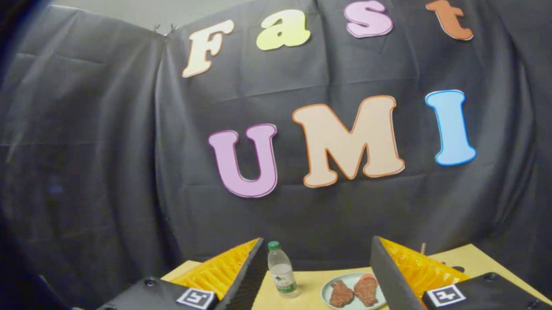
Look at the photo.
Distance from camera to the point at (391, 47): does it exceed 100 cm? (yes/no)
Answer: No
Distance from camera to the point at (314, 204): does it exceed 200 cm? (yes/no)
Answer: No
Distance from camera to the point at (447, 17): does it exceed 20 cm? (yes/no)
Answer: Yes
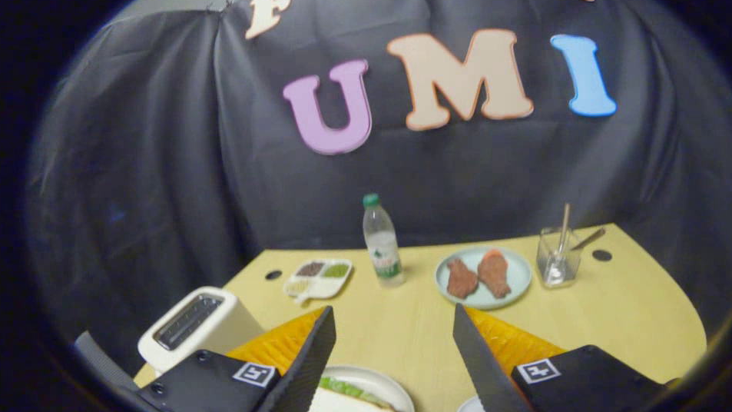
Distance from camera to the point at (480, 36): does it exceed 90 cm? (yes/no)
Answer: No
Distance from camera to the point at (399, 217): does it exceed 99 cm? (yes/no)
Answer: No
Distance from camera to the divided dish located at (318, 277): does it exceed 26 cm? (yes/no)
Answer: Yes
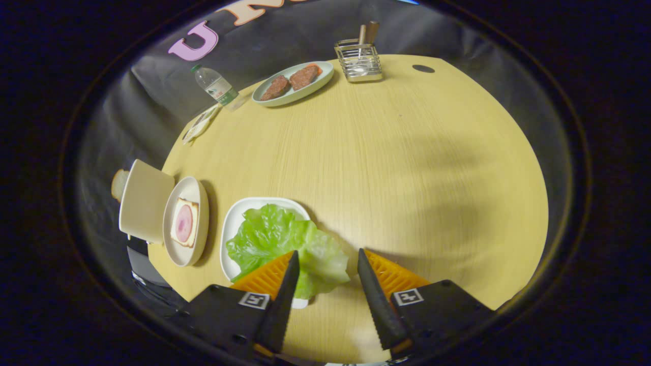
Distance from camera to the wooden table located at (407, 168): does it exceed 40 cm? (yes/no)
Answer: No
Distance from camera to the point at (376, 149): does it exceed 40 cm? (yes/no)
Answer: No
Distance from camera to the point at (236, 140): does it exceed 60 cm? (yes/no)
Answer: No
